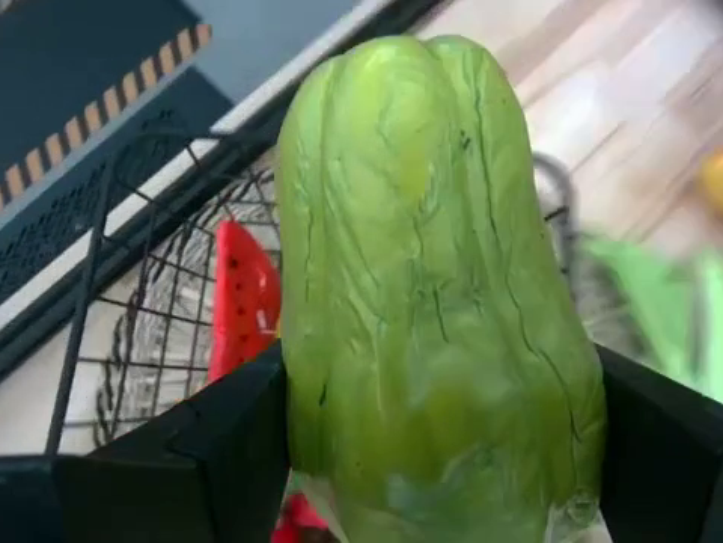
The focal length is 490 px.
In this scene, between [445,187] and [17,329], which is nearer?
[445,187]

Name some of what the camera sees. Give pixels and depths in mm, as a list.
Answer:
- green pepper [431,287]: 73 mm

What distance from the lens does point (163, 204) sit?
14.33 inches

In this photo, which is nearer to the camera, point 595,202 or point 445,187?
point 445,187

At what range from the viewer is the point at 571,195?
0.37m

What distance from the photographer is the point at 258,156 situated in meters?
0.38

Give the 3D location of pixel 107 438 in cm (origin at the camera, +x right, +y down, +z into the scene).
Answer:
(-17.4, 11.4, 33.8)

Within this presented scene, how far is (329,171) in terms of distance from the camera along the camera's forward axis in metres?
0.08

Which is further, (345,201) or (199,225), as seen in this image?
(199,225)

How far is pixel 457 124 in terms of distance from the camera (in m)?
0.08

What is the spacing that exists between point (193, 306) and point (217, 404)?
0.991 feet

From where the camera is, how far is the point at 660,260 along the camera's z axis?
0.35m

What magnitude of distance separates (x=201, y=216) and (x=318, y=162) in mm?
309

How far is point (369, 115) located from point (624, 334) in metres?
0.33

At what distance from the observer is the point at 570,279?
352 millimetres

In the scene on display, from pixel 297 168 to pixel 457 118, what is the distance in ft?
0.09

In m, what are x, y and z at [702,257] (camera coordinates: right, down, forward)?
(0.256, -0.011, 0.353)

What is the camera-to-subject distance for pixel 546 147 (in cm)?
38.0
